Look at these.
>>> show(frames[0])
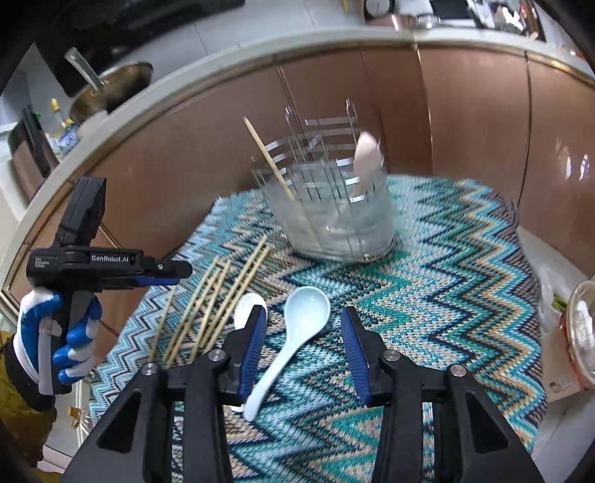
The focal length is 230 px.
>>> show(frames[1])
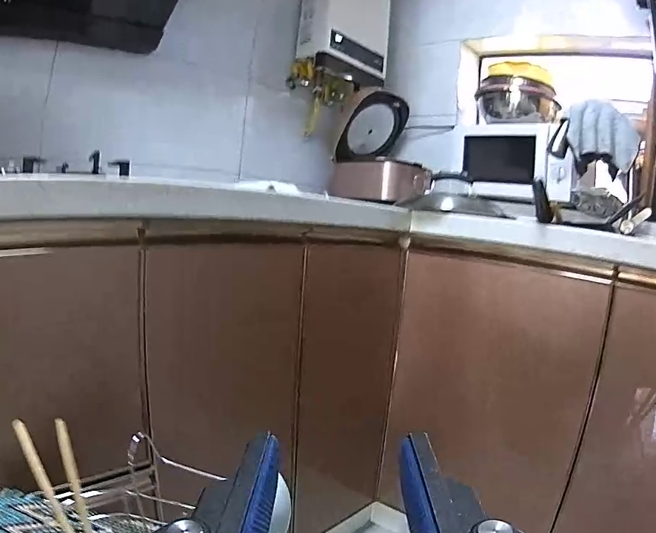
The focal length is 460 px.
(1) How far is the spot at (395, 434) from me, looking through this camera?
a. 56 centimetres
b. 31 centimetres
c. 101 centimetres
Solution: c
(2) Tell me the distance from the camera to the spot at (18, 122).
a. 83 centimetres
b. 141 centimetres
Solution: a
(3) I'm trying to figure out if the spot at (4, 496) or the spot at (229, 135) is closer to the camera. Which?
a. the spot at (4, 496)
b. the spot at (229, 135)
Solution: a
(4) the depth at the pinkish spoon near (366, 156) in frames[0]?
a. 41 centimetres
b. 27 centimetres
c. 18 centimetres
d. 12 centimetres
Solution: c
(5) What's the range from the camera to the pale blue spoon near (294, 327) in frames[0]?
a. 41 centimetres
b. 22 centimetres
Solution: b
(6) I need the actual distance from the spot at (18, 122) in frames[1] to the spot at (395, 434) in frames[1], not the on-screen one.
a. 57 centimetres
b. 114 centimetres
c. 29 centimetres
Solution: b
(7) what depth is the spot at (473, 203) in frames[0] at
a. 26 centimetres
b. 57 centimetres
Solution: a
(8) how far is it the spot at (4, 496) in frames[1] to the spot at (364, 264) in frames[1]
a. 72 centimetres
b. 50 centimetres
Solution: a
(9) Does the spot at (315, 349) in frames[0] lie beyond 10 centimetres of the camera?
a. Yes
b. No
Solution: a
